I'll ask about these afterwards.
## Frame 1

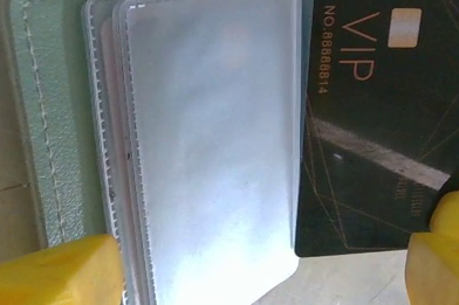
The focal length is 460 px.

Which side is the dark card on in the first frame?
Right.
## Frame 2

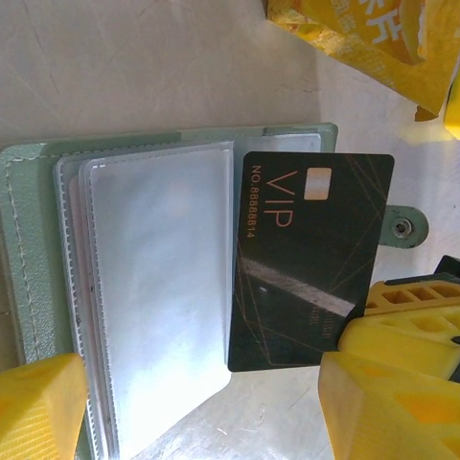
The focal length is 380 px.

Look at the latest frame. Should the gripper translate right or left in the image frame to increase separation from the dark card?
Left.
